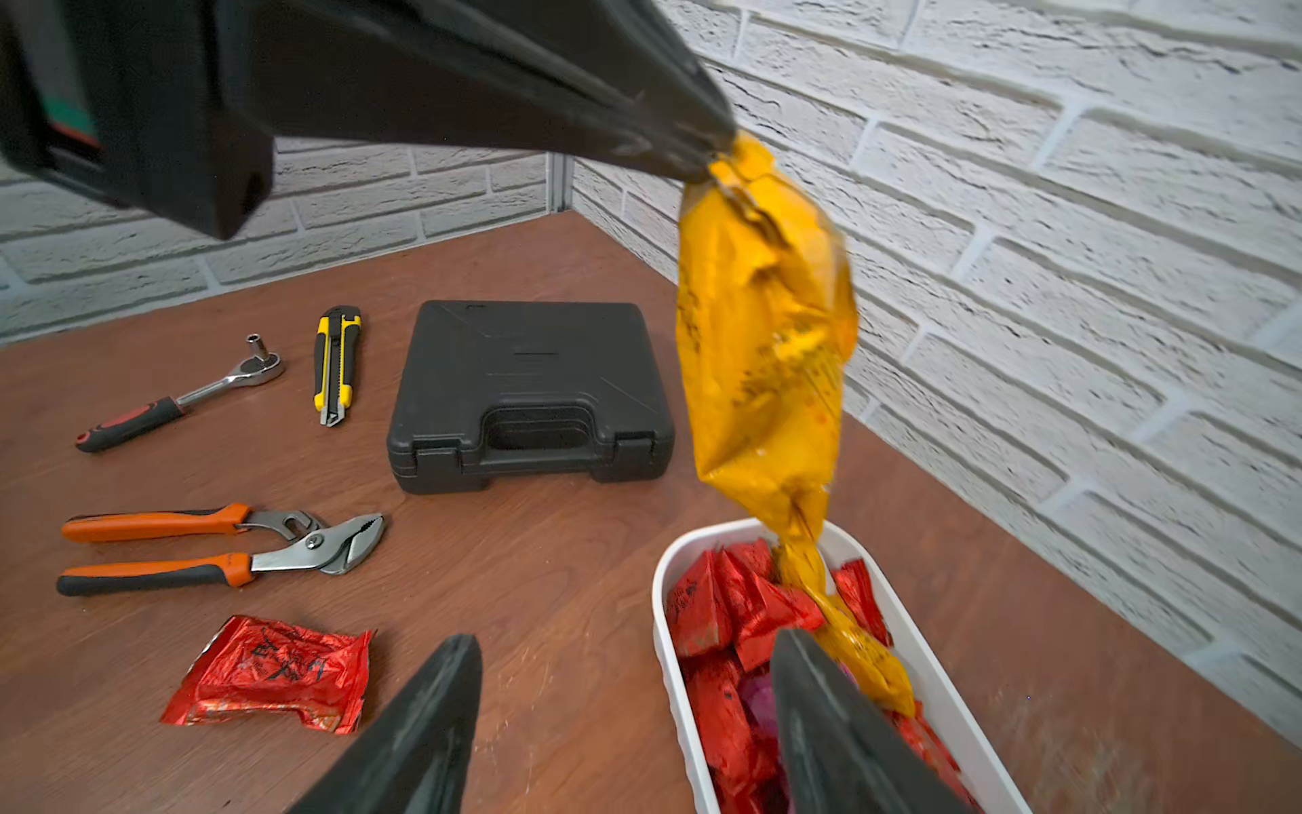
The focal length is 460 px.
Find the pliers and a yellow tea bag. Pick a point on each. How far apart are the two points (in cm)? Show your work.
Pliers: at (237, 569), depth ≈ 31.1 cm
Yellow tea bag: at (765, 338), depth ≈ 9.8 cm
Offset across the image ≈ 32.0 cm
Depth offset = 31.1 − 9.8 = 21.3 cm
Straight-line distance = √(offset across the image² + depth offset²) = √(32.0² + 21.3²) = 38.4 cm
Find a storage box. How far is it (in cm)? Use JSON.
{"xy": [662, 585], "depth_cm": 29.6}
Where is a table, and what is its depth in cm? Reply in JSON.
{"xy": [563, 564], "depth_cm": 35.8}
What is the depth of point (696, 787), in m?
0.25
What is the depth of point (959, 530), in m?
0.43
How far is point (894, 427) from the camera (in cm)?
49.6
